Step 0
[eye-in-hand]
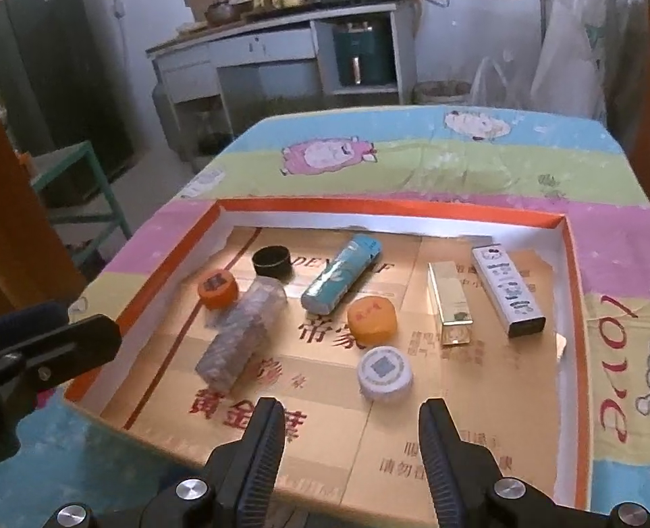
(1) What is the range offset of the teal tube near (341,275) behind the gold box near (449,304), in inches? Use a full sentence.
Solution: The teal tube near (341,275) is more remote from the camera than the gold box near (449,304) by 1.9 in.
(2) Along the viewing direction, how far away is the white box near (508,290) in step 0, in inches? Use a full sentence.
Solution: The z-distance from the camera to the white box near (508,290) in step 0 is 9.7 in.
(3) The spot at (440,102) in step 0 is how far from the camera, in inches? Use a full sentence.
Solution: Along the camera's viewing axis, the spot at (440,102) in step 0 is 64.0 in out.
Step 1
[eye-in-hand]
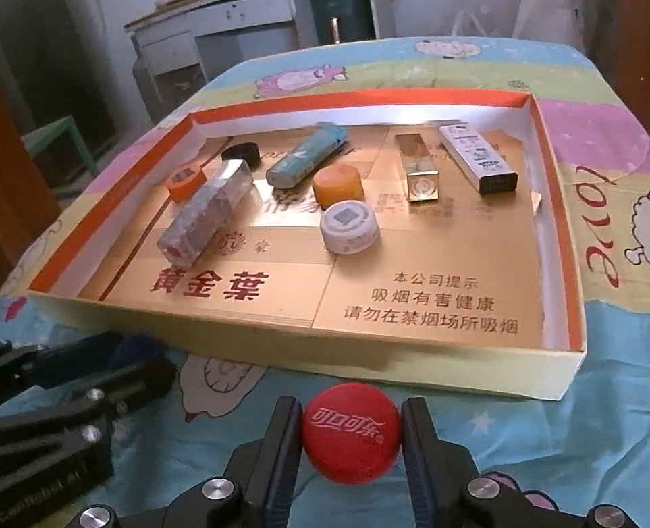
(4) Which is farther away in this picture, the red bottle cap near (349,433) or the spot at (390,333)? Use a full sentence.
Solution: Comparing the spot at (390,333) and the red bottle cap near (349,433), the more distant object is the spot at (390,333).
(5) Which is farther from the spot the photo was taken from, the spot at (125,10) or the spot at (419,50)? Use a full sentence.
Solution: As for the spot at (125,10) and the spot at (419,50), the farther away is the spot at (125,10).
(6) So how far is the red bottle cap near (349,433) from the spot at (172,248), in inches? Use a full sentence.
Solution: The spot at (172,248) lies at a distance from the red bottle cap near (349,433) of about 6.5 in.
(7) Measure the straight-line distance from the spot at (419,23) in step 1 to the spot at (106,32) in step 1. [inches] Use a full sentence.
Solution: From the spot at (419,23) in step 1 to the spot at (106,32) in step 1 it is 79.2 in.
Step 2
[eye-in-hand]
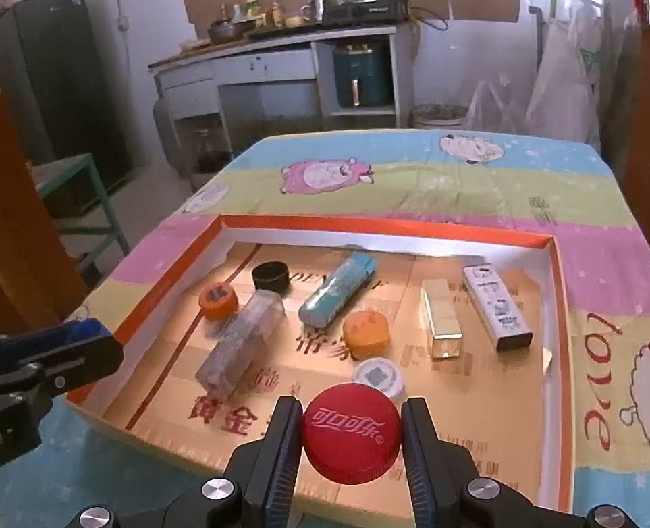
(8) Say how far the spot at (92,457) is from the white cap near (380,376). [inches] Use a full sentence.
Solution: The real-world distance between the spot at (92,457) and the white cap near (380,376) is approximately 7.9 in.
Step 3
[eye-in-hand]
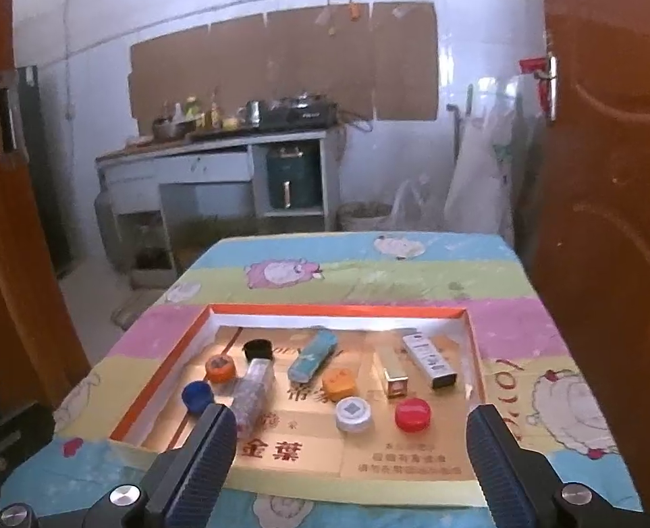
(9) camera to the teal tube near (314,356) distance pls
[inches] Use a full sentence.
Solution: The camera is separated from the teal tube near (314,356) by 15.6 in.
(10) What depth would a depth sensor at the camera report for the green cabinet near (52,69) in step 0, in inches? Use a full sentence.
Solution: The camera's distance to the green cabinet near (52,69) in step 0 comes out to 76.1 in.
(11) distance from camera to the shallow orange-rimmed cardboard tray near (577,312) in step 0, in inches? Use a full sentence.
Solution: The depth of the shallow orange-rimmed cardboard tray near (577,312) in step 0 is 8.1 in.
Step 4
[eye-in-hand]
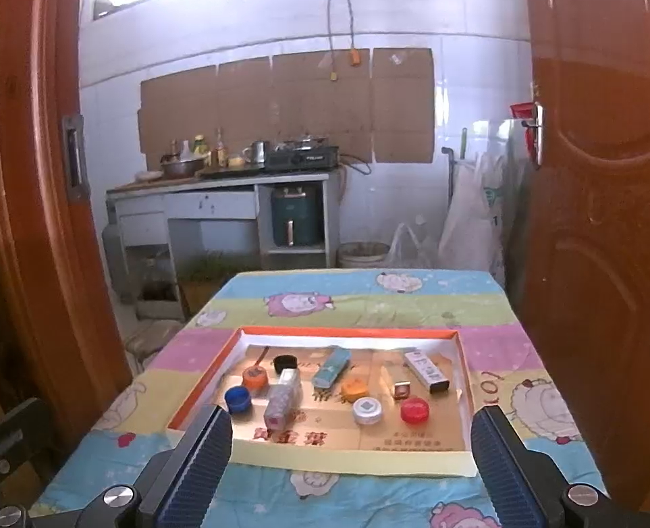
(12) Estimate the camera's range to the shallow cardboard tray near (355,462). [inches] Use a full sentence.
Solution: The shallow cardboard tray near (355,462) has a depth from the camera of 13.1 in.
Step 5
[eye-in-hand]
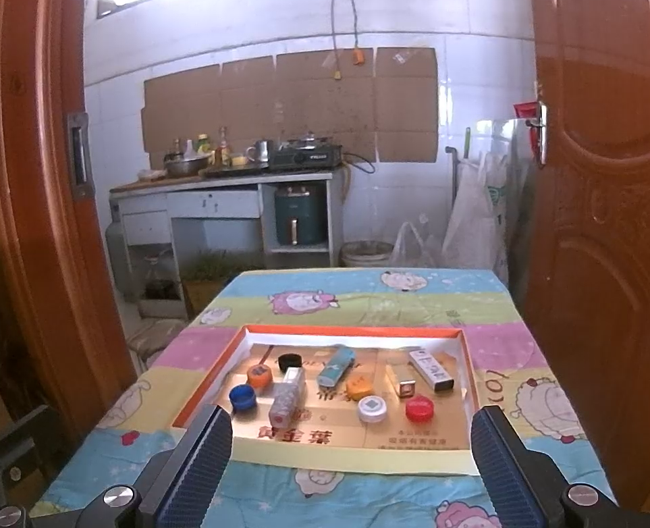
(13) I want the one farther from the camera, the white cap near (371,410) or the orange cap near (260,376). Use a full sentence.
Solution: From the camera's viewpoint, the farther of the white cap near (371,410) and the orange cap near (260,376) is the orange cap.
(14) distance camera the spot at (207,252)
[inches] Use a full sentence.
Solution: The distance between the lens and the spot at (207,252) is 92.1 in.
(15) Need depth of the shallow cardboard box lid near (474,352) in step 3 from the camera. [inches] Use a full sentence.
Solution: The camera is separated from the shallow cardboard box lid near (474,352) in step 3 by 14.2 in.
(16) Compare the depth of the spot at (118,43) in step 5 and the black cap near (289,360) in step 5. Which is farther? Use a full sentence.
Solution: When the spot at (118,43) in step 5 and the black cap near (289,360) in step 5 are compared by camera distance, the farther is the spot at (118,43) in step 5.
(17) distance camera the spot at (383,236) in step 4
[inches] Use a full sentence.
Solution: The spot at (383,236) in step 4 appears at a camera distance of 92.1 in.
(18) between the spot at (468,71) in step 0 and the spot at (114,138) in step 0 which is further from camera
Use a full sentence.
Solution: Of the spot at (468,71) in step 0 and the spot at (114,138) in step 0, the more remote from the camera is the spot at (114,138) in step 0.
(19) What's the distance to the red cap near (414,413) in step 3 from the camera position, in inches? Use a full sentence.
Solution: Relative to the camera, the red cap near (414,413) in step 3 sits at a depth of 12.4 in.
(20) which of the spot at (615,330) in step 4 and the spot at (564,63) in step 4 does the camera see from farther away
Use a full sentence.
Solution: Of the spot at (615,330) in step 4 and the spot at (564,63) in step 4, the more remote from the camera is the spot at (564,63) in step 4.
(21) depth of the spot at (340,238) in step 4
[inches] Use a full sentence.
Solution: The range from the camera to the spot at (340,238) in step 4 is 93.5 in.
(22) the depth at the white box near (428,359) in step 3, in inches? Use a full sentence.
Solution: The distance from the camera to the white box near (428,359) in step 3 is 15.0 in.
